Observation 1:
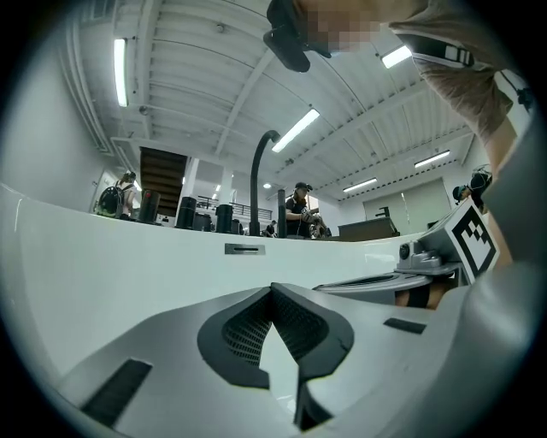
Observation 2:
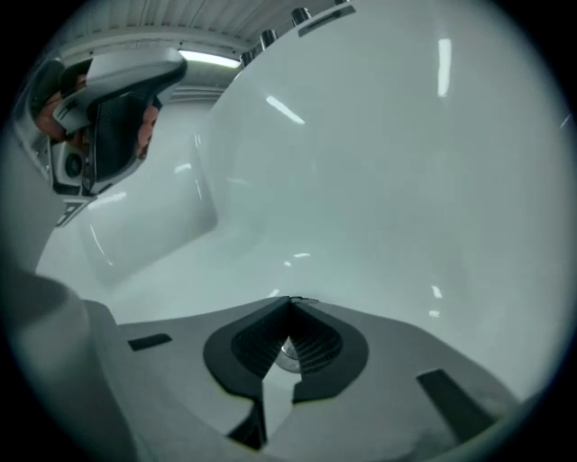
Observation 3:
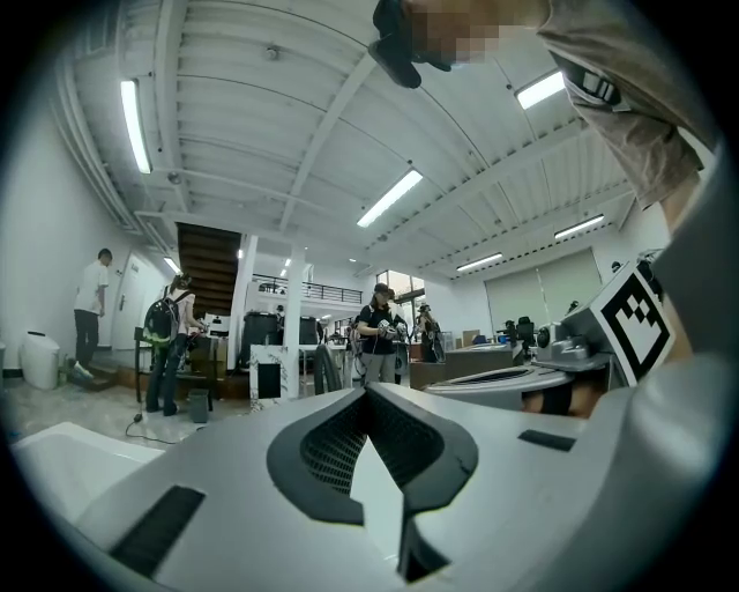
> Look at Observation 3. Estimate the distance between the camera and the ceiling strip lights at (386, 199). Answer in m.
1.99 m
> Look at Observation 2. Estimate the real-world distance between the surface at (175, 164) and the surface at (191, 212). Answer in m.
0.26 m
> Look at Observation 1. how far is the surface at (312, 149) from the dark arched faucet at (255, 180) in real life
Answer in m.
2.92 m
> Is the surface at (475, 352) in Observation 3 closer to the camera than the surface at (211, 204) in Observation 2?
nope
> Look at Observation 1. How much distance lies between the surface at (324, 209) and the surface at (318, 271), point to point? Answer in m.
6.08 m
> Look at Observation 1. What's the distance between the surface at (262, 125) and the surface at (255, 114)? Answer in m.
0.29 m
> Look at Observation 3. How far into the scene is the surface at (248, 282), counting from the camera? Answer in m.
3.57 m
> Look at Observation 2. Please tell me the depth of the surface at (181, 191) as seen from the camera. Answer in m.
0.45 m
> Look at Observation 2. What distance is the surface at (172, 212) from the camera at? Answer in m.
0.43 m
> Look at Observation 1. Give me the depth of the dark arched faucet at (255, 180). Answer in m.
0.42 m
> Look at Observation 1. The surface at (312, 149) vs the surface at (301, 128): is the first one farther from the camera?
yep
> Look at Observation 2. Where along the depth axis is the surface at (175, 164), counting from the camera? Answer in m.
0.46 m
